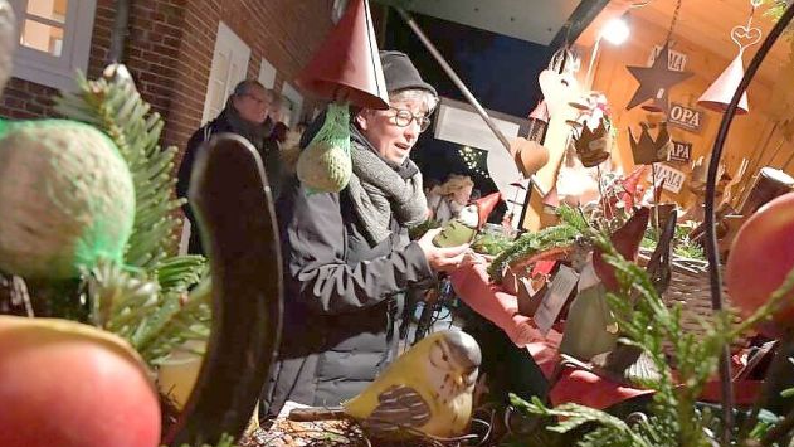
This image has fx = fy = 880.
Before I do anything, I need to know how wide the ceramic bird figurine at x=417, y=390 is. Use mm. Leave out the unit.
59
which is nearer, the red apple at x=23, y=422 or the evergreen sprig at x=139, y=154
red apple
Please tell me the depth of the ceramic bird figurine at x=417, y=390 as seen from the camera. Use mm. Leave out the unit.
575
